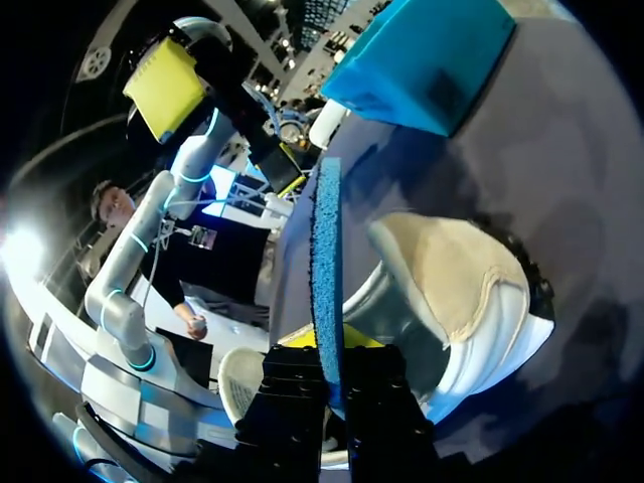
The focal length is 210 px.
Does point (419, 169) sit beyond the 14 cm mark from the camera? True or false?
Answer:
true
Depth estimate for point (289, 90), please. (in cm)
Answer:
513.4 cm
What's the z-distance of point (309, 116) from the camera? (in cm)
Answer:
287.8 cm
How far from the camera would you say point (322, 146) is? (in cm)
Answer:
148.1 cm
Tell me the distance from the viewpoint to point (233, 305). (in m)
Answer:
2.745 m
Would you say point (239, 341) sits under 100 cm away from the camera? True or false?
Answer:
false
